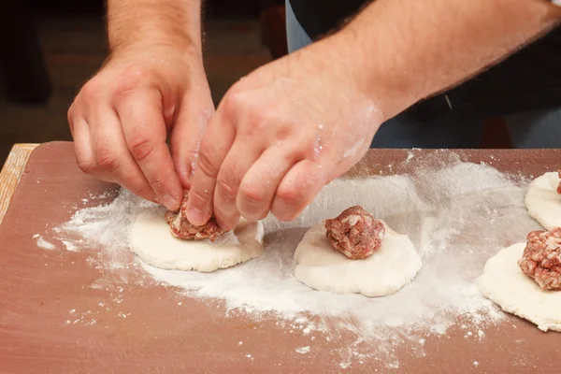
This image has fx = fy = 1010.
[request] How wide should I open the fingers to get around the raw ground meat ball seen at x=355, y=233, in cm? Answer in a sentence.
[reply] The estimated width of the raw ground meat ball seen at x=355, y=233 is 4.3 cm.
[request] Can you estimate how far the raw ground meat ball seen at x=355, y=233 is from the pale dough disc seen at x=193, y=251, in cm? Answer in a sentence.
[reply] The direct distance between the pale dough disc seen at x=193, y=251 and the raw ground meat ball seen at x=355, y=233 works out to 12.2 cm.
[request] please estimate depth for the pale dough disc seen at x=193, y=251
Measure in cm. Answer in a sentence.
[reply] The image puts the pale dough disc seen at x=193, y=251 at a depth of 75.2 cm.
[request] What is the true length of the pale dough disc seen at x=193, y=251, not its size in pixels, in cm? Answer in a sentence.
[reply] The object referred to as the pale dough disc seen at x=193, y=251 is roughly 9.8 cm long.
